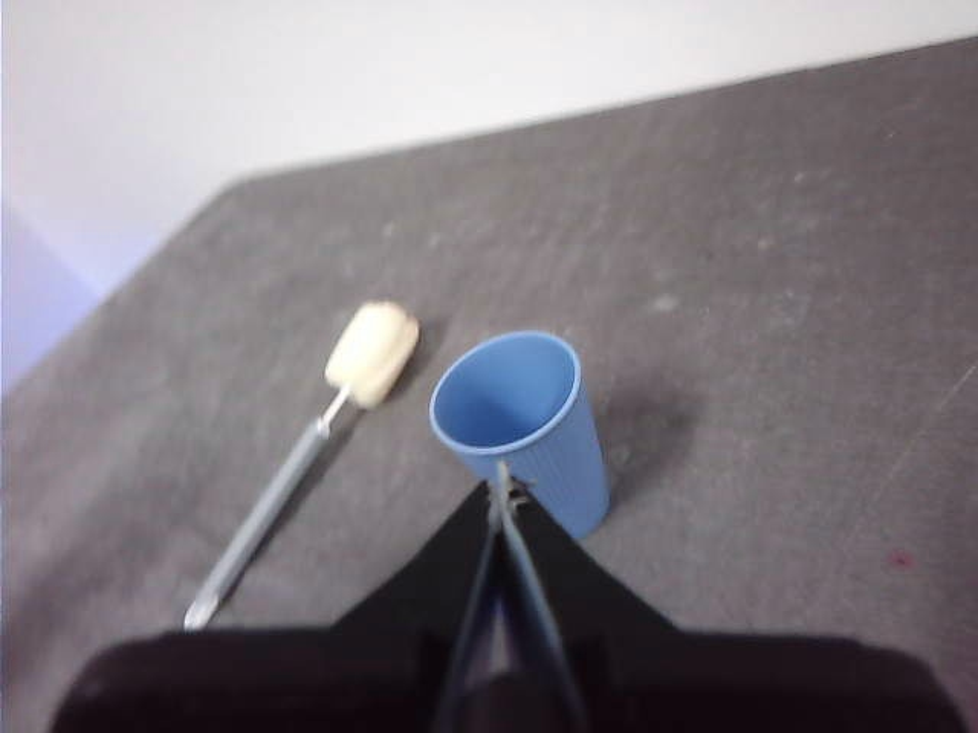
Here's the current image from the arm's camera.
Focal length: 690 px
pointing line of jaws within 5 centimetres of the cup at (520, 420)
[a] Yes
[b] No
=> b
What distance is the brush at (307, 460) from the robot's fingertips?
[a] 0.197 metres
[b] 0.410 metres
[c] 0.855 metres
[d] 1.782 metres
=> b
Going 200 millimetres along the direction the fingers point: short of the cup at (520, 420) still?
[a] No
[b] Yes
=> b
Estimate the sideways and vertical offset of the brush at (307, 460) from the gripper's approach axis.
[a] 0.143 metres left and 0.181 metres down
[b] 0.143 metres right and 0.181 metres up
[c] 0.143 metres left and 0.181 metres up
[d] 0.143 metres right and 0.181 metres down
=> a
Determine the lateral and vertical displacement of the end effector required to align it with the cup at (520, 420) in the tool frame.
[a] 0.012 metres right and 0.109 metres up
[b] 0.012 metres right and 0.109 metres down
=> b
